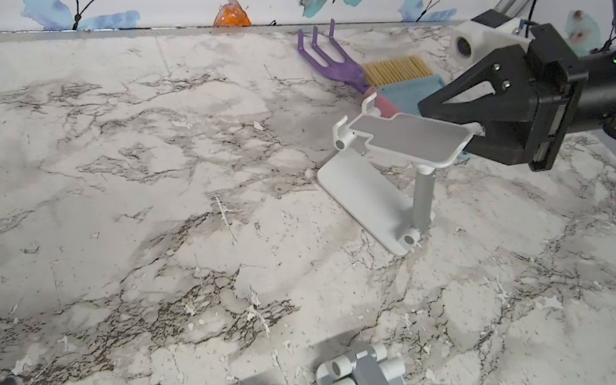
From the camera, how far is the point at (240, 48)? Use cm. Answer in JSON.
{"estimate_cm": 50.9}
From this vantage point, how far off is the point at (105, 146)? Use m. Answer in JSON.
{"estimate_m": 0.360}
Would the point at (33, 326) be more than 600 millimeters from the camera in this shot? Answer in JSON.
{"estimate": false}
